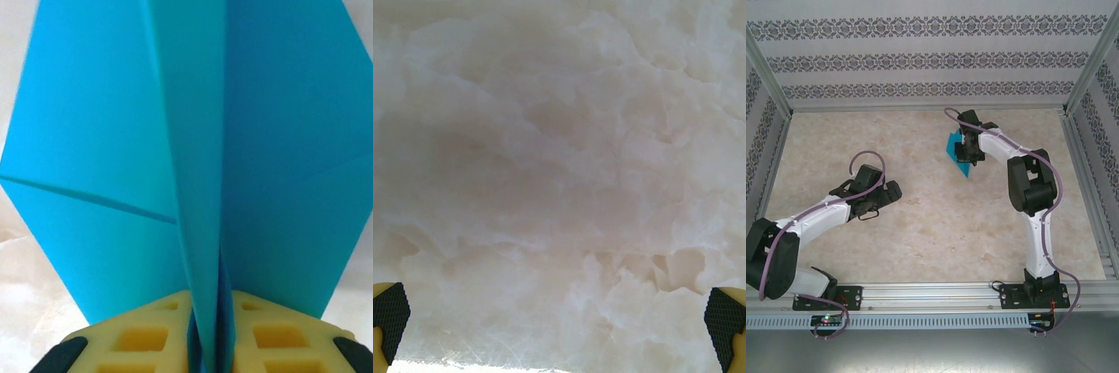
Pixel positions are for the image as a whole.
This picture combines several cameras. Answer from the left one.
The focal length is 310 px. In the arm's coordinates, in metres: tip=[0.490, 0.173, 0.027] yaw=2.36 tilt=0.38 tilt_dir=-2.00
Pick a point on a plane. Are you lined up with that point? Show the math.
Plane: pixel (295, 153)
Where the gripper would land: (210, 304)
Offset right in the picture ≈ 0.024 m
Offset up in the picture ≈ 0.045 m
Picture right, in the arm's axes = (cos(yaw), sin(yaw)) = (cos(2.36), sin(2.36)) = (-0.710, 0.704)
Picture up, in the arm's axes = (-sin(yaw), cos(yaw)) = (-0.704, -0.710)
Move = offset right × picture right + offset up × picture up = 0.024 × (-0.710, 0.704) + 0.045 × (-0.704, -0.710) = (-0.049, -0.015) m
Target = tip + move = (0.490, 0.173) + (-0.049, -0.015) = (0.441, 0.158) m
Length of the move = √((-0.049)² + (-0.015)²) = 0.051 m
Lined up (within 0.02 m)? 0.051 ≥ 0.02, so no
